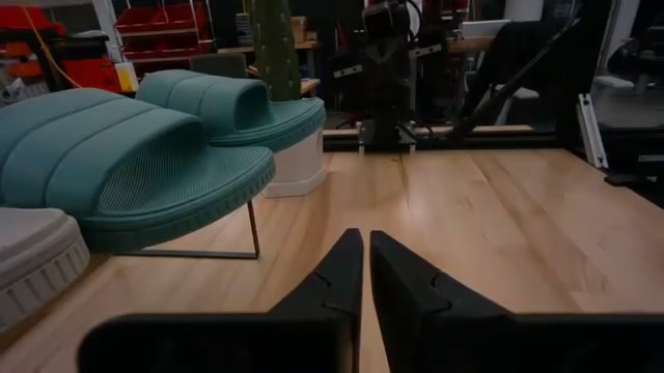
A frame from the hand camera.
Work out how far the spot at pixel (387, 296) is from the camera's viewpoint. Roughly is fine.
8 centimetres.
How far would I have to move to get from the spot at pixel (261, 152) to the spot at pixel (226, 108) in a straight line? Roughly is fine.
4 centimetres.
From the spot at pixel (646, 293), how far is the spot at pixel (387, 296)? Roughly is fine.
37 centimetres.
